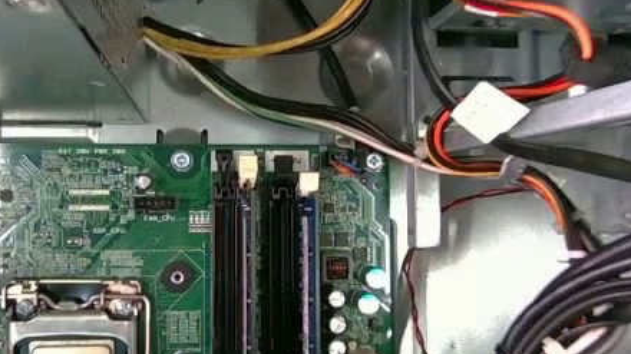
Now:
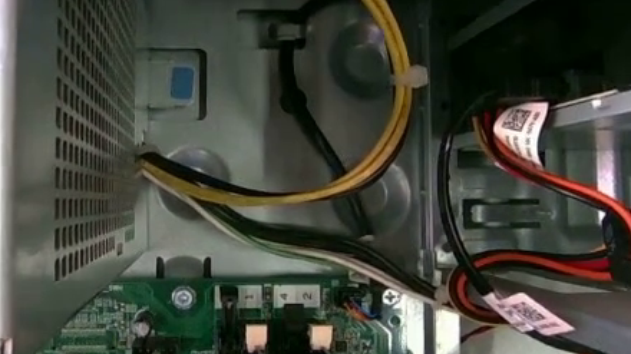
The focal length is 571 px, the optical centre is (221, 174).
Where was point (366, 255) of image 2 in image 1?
[351, 121]
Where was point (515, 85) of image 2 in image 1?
out of view
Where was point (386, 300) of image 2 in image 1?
[370, 164]
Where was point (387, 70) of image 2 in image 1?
out of view
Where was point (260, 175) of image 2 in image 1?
hidden
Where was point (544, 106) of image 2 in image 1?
out of view
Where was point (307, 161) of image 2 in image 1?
hidden
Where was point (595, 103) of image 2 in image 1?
out of view
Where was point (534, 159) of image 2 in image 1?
out of view
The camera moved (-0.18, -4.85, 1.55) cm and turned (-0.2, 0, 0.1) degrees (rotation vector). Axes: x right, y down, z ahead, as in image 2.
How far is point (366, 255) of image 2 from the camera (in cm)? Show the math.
Same point in image 1: (351, 121)
Lens distortion: small
Without the rotation = (351, 121) rotated by (0.2, 0, -0.1) degrees = (351, 119)
Shift in y = 119 - 255 = -136 px
Pixels from centre = 119 - 174 = -55 px
Depth = (focal length · move down - pixels from centre · move ahead) / shift = (571 · (-4.85) - (-55) · 1.55) / (-136) = (-2769.35 - (-85.25)) / (-136) = -2684.1 / (-136) = 19.7 cm
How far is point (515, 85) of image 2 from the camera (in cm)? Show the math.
Same point in image 1: out of view, so can't triangulate
Depth ≈ 14.4 cm
